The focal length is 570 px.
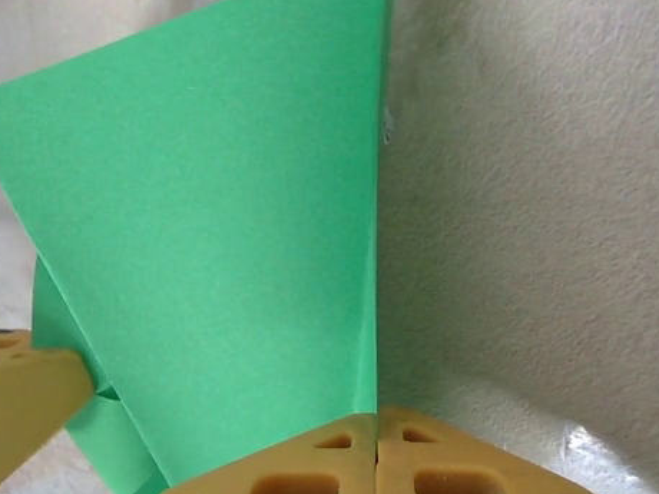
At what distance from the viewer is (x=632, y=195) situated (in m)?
0.077

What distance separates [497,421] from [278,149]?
6.7 centimetres

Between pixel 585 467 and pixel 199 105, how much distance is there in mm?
98

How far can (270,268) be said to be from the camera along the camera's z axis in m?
0.119

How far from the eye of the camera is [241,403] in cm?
13.3

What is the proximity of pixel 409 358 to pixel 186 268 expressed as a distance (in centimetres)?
5.2

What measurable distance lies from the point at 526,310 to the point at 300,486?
0.047 meters

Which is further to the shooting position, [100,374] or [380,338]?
[100,374]

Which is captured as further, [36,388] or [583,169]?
[36,388]

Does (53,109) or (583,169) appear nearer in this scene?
(583,169)

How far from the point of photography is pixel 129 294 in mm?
137

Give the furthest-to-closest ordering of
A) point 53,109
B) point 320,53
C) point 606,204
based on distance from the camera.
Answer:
1. point 53,109
2. point 320,53
3. point 606,204

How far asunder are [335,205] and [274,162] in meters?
0.015

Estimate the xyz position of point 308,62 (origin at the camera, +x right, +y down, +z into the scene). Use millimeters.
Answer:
(-4, -34, 105)

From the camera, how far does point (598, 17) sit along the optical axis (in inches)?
2.95

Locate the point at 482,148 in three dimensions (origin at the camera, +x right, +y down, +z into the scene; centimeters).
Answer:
(2.6, -1.7, 9.3)

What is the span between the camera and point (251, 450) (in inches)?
5.36

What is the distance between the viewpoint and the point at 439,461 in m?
0.073

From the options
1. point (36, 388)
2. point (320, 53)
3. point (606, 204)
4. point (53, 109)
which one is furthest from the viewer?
point (36, 388)

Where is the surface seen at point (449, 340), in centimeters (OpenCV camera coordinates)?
(2.3, 1.8, 10.8)

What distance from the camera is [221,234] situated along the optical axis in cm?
12.1

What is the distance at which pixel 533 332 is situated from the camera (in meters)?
0.094
